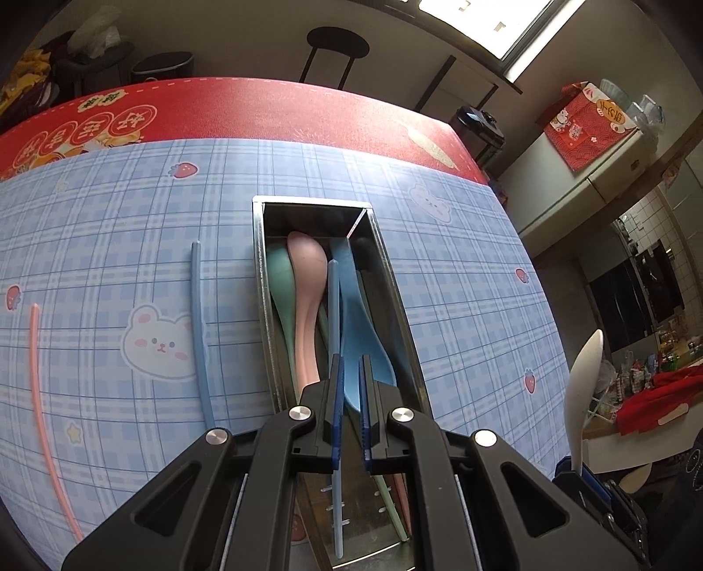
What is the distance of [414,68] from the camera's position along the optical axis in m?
0.903

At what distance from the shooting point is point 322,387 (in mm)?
96

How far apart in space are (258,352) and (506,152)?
77.08 inches

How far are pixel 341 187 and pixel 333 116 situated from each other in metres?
0.162

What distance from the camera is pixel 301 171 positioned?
0.859ft

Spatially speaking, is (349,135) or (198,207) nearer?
(198,207)

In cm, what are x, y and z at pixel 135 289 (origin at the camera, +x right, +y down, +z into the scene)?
(-15.8, -0.2, 15.3)

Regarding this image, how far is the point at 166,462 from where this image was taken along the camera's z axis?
11.7 centimetres

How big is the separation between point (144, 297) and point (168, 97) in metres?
0.322

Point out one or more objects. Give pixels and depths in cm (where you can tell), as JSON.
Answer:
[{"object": "metal tray", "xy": [259, 272], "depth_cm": 15.6}, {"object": "pink chopstick", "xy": [36, 395]}, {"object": "pink spoon", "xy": [308, 299], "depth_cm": 18.2}, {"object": "blue spoon", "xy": [363, 334], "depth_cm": 18.9}, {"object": "green spoon", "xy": [279, 286], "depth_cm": 18.2}]

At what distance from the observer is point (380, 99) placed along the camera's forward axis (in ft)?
3.485

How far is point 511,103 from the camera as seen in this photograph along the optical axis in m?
1.078

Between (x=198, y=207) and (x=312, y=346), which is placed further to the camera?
(x=198, y=207)

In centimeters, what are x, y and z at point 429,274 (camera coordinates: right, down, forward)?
(8.1, -1.8, 26.4)

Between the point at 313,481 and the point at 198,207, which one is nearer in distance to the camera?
the point at 313,481

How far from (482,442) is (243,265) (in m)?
0.190

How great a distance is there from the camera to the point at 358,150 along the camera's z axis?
0.316 m

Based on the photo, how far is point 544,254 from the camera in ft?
5.420
